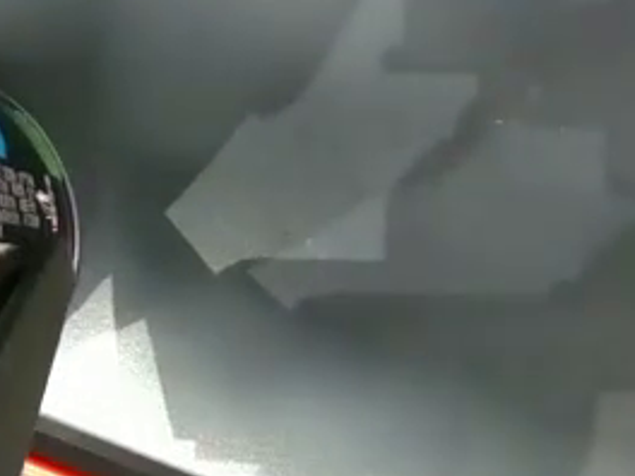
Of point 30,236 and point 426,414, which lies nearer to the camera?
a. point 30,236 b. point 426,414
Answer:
a
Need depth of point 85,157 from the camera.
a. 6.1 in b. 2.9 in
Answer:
a
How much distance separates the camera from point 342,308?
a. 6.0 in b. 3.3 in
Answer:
a
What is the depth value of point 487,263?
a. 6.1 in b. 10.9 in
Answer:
a
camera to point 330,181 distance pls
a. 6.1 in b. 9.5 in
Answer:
a
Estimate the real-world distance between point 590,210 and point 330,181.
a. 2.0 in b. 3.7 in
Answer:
a
